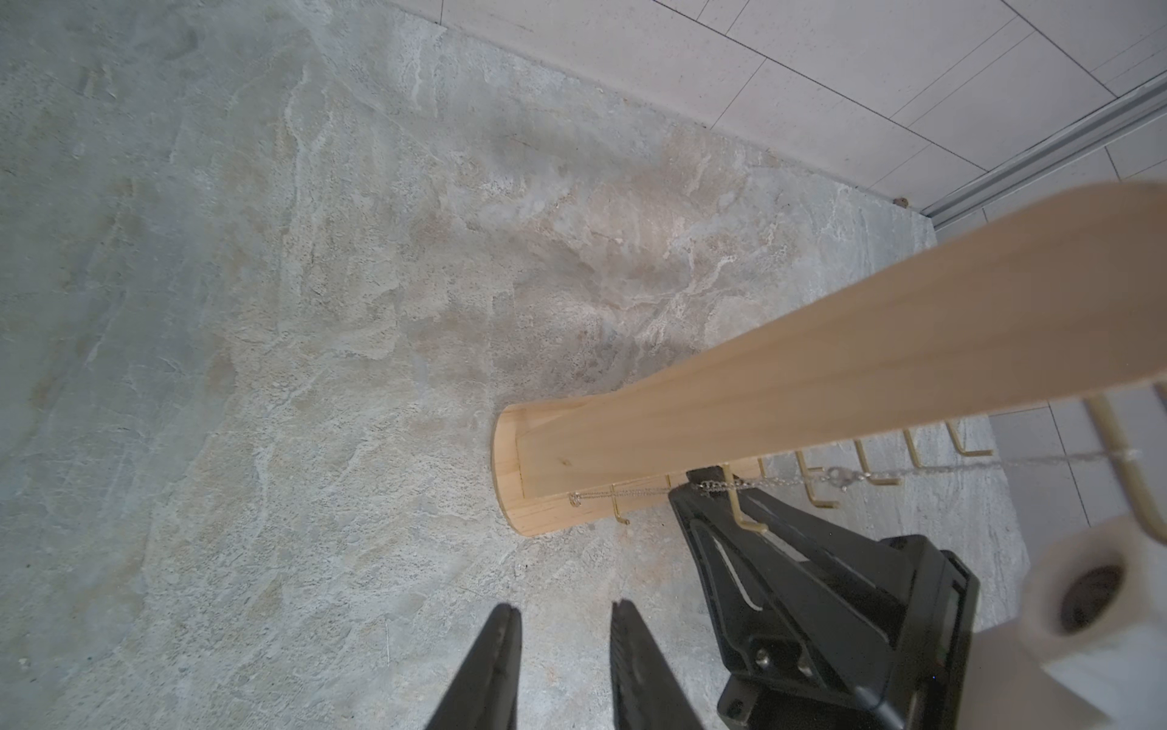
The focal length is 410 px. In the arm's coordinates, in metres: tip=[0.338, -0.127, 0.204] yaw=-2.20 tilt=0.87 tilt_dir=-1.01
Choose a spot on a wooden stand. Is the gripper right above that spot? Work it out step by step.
Wooden stand: pixel (962, 356)
Where the gripper would land: (447, 560)
Error right in the image ≈ 0.042 m
Error up in the image ≈ 0.042 m
Image right, in the arm's axes = (cos(yaw), sin(yaw)) = (cos(-2.20), sin(-2.20)) = (-0.589, -0.808)
Image up, in the arm's axes = (-sin(yaw), cos(yaw)) = (0.808, -0.589)
Move = error right × image right + error up × image up = 0.042 × (-0.589, -0.808) + 0.042 × (0.808, -0.589) = (0.009, -0.059) m
Target = tip + move = (0.338, -0.127) + (0.009, -0.059) = (0.347, -0.186) m
Length of the move = √(0.009² + (-0.059)²) = 0.060 m
Lined up (within 0.02 m)? 0.060 ≥ 0.02, so no
